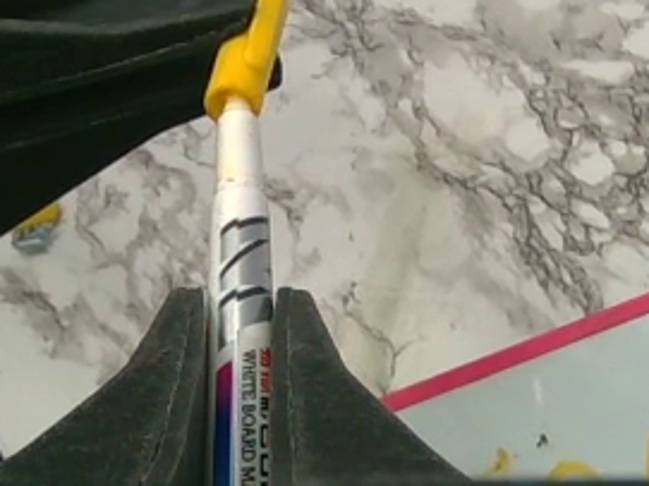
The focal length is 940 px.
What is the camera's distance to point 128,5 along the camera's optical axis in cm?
19.4

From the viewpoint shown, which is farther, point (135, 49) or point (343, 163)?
point (343, 163)

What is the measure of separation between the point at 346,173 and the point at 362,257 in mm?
66

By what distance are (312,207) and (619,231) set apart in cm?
18.1

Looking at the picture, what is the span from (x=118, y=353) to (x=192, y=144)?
0.160 meters

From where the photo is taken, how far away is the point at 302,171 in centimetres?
59.6

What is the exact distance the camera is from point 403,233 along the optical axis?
0.540m

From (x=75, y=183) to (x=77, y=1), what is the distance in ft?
0.130

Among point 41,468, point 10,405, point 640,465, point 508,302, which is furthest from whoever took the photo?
point 10,405

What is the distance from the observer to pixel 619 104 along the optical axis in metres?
0.536

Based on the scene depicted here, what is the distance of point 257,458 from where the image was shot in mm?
84

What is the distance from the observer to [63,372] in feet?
1.877

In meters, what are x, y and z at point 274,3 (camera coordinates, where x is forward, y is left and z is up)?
(0.190, 0.010, 0.049)

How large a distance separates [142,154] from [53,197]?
46.4 cm

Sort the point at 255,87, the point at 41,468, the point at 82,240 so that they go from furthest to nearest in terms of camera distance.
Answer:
the point at 82,240, the point at 255,87, the point at 41,468

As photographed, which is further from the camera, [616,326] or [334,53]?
[334,53]

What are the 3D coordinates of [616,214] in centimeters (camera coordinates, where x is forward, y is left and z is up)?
(49.7, -15.2, 1.6)

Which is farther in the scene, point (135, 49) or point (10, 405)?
point (10, 405)

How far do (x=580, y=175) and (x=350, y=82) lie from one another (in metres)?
0.178

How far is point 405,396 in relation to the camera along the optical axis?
0.292 metres

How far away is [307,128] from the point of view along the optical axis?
2.019ft

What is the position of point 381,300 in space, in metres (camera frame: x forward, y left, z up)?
(0.519, -0.031, -0.031)

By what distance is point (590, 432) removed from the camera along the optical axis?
281mm
